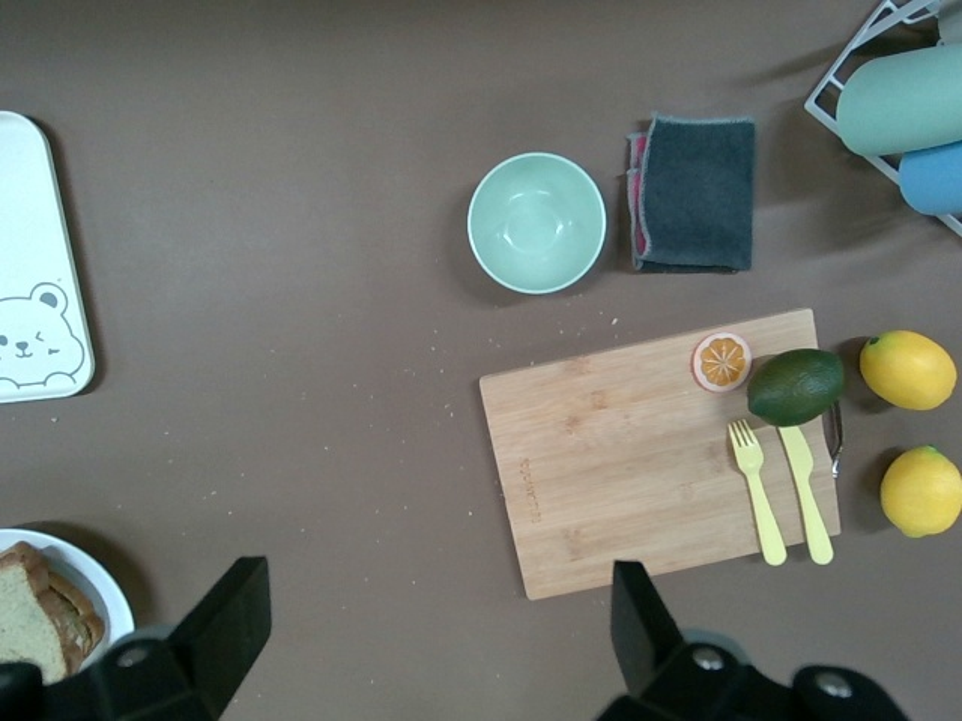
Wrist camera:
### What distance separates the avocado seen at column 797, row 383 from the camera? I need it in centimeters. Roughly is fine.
Roughly 50 cm.

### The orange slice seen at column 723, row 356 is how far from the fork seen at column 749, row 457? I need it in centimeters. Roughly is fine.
Best guess: 10 cm.

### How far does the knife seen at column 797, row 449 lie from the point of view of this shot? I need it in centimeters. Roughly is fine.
It's about 57 cm away.

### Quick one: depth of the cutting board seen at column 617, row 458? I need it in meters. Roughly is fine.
About 0.57 m.

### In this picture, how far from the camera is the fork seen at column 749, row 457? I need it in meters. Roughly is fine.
It's 0.56 m away.

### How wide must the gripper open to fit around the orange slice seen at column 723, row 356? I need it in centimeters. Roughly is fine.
It's about 6 cm across.

